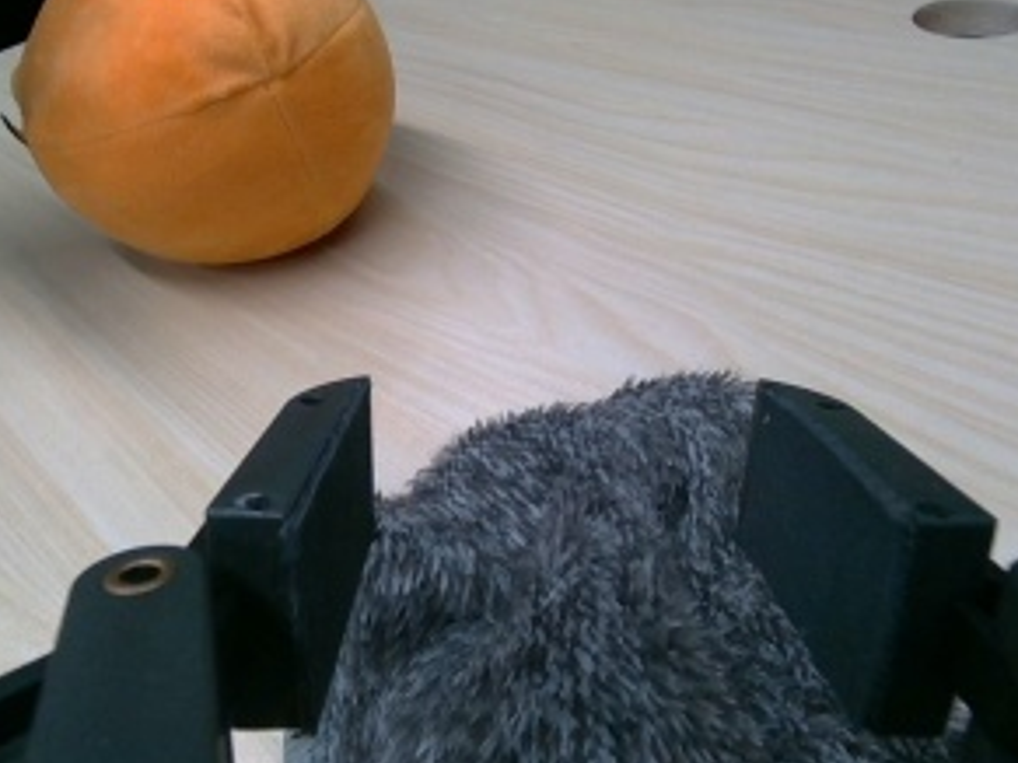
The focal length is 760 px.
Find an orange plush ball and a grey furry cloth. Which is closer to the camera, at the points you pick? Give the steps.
Orange plush ball: pixel (204, 71), depth ≈ 22.0 cm
Grey furry cloth: pixel (575, 663), depth ≈ 11.0 cm
Comparison: 11.0 < 22.0
Closer: grey furry cloth
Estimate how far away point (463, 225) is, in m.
0.285
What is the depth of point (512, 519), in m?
0.144
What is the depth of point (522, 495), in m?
0.148
